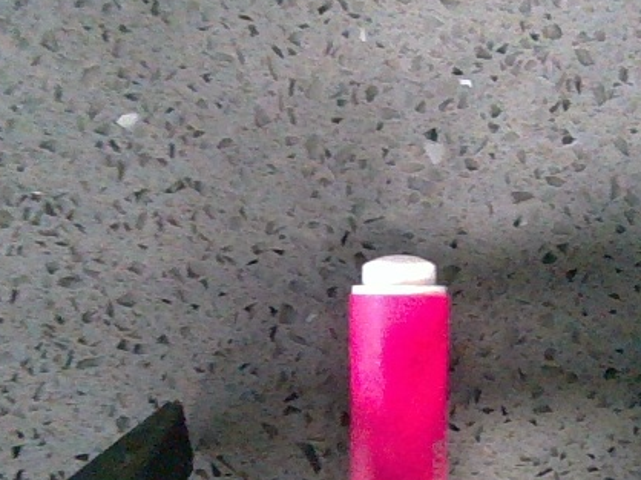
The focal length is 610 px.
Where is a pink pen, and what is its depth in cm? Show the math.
Location: (399, 310)
Opposite edges: (351, 452), (444, 452)
Size in the image = 444 - 351 = 93 px
Physical size ~ 1.4 cm
Depth = focal length * physical size / size in the image = 610 * 1.4 / 93 = 9.2 cm
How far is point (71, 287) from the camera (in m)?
0.105
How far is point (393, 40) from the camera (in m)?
0.102
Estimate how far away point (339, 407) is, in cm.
10.3
